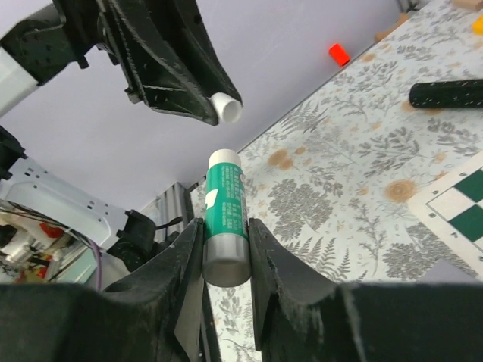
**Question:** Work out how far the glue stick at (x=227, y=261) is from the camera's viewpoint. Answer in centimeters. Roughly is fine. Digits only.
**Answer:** 12

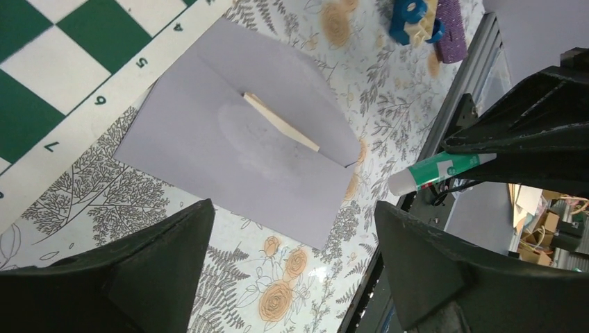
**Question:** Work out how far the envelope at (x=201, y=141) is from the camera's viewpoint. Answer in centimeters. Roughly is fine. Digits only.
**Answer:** 23

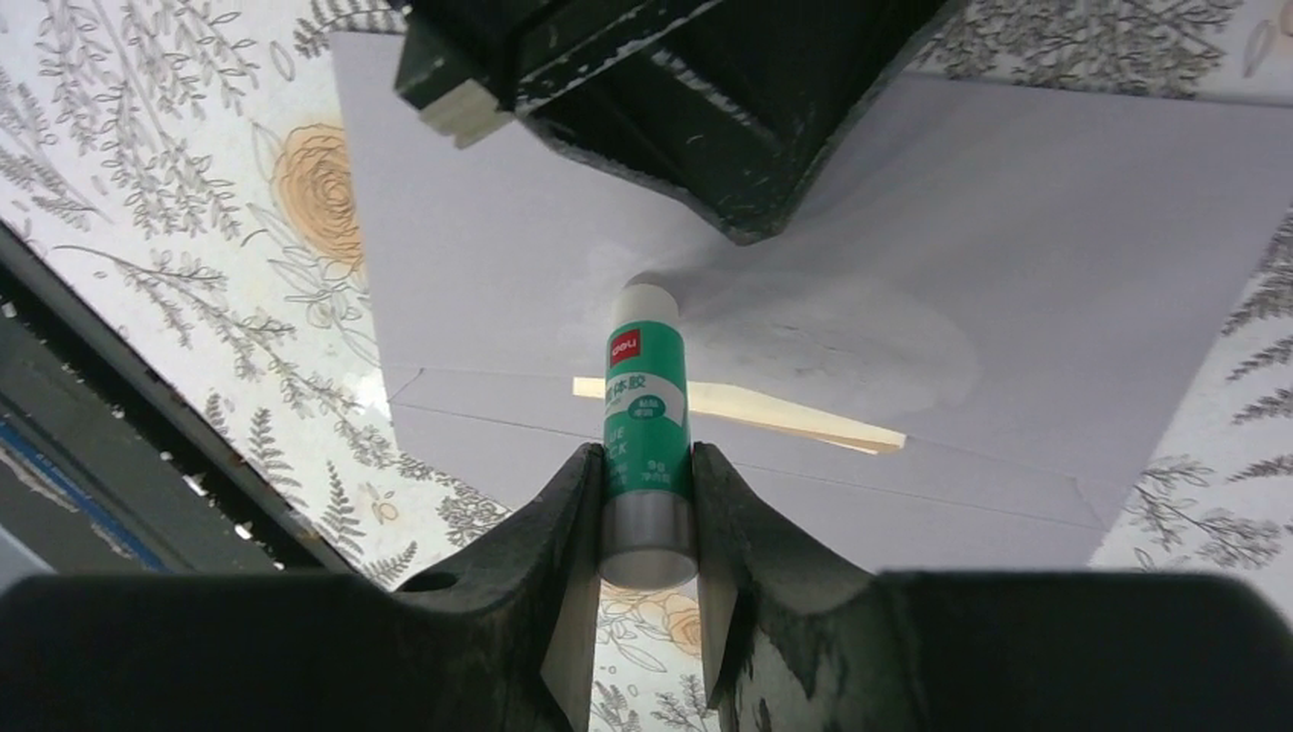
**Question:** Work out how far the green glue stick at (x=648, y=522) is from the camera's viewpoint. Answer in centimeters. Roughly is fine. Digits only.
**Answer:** 12

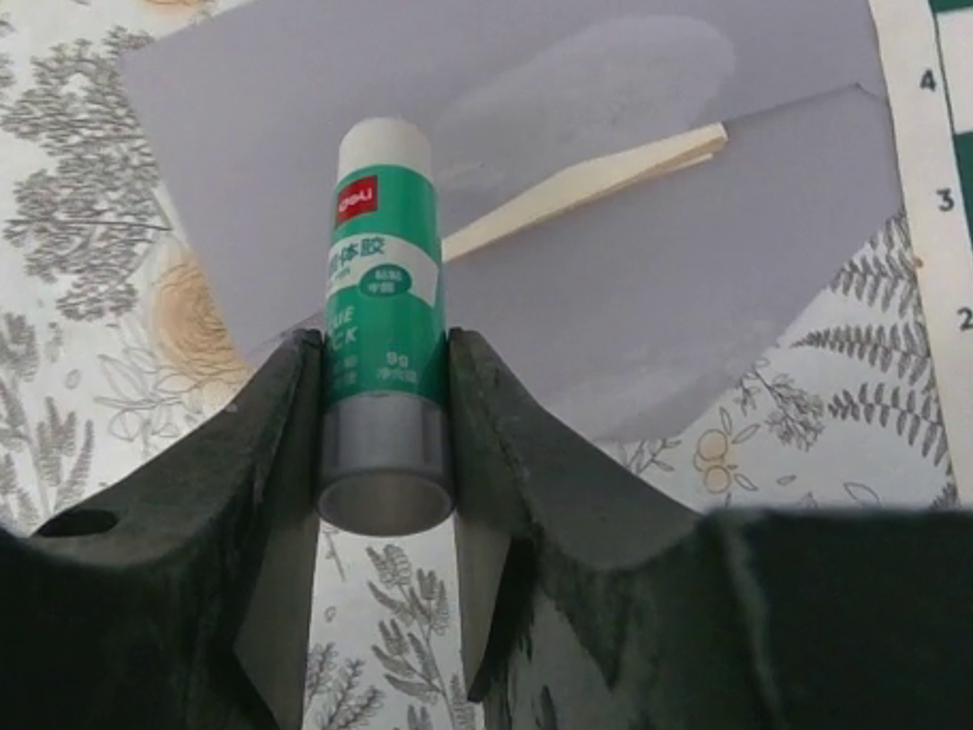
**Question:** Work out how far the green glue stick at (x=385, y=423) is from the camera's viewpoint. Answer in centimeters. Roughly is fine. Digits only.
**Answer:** 12

